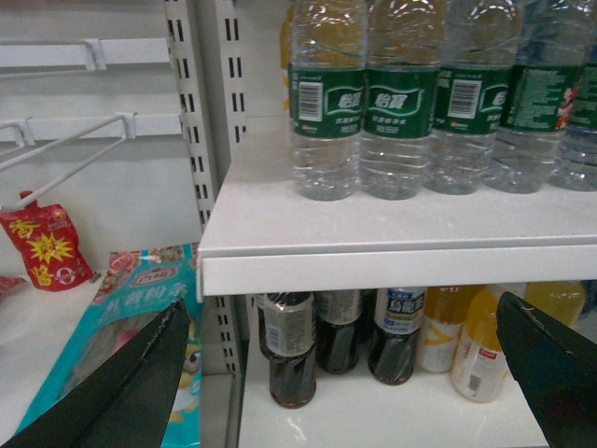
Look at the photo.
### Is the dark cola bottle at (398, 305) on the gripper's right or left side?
I'd say right.

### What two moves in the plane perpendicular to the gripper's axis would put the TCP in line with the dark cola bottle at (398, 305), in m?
Move 0.106m right and 0.235m down.

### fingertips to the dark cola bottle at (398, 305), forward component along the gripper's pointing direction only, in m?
About 0.269m along the axis.

